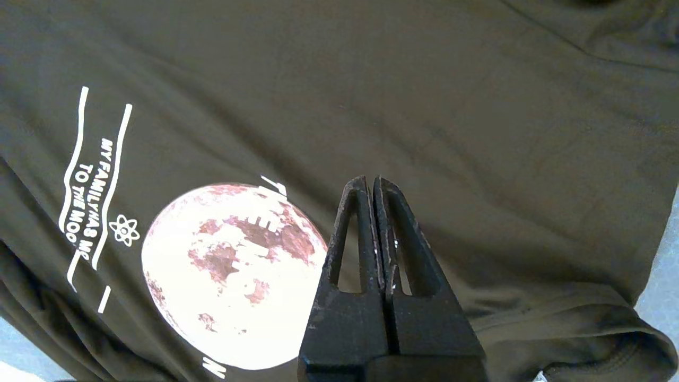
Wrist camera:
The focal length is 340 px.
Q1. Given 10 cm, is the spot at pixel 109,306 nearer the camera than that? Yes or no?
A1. No

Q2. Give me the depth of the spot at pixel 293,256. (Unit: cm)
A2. Somewhere near 23.5 cm.

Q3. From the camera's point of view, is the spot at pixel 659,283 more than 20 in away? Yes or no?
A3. No

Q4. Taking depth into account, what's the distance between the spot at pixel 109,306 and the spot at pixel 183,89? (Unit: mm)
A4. Straight line: 177 mm.

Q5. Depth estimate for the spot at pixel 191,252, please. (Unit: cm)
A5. 24.4 cm from the camera.

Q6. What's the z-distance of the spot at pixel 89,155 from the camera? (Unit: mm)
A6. Somewhere near 239 mm.

